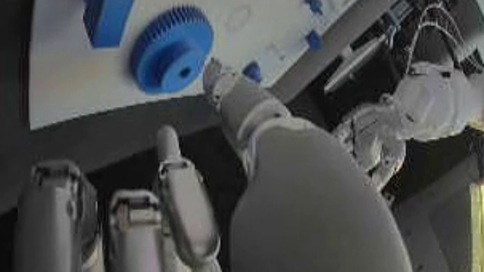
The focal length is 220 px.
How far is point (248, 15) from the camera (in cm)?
16.5
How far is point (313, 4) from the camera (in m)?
0.193
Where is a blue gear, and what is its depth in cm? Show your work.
Location: (171, 50)
Endpoints: (139, 84), (205, 17)
Size in pixels = sqrt((205 - 139)**2 + (84 - 17)**2) = 94 px
True size ~ 5.4 cm
Depth = focal length * true size / size in pixels = 220 * 5.4 / 94 = 12.6 cm
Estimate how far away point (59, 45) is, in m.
0.080
